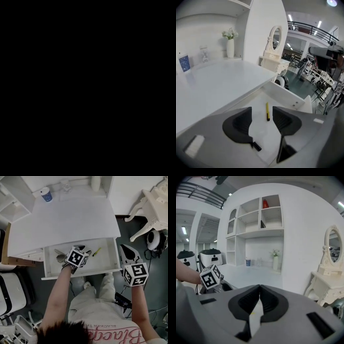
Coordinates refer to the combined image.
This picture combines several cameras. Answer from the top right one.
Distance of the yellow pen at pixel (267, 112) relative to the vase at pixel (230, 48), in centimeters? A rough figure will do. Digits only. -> 59
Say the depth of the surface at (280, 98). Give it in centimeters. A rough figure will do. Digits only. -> 30
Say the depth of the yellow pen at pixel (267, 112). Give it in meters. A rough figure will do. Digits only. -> 0.22
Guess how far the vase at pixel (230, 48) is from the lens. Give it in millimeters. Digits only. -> 373
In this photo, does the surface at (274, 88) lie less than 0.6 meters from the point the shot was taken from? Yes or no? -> Yes
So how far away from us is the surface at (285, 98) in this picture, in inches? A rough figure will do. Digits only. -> 11
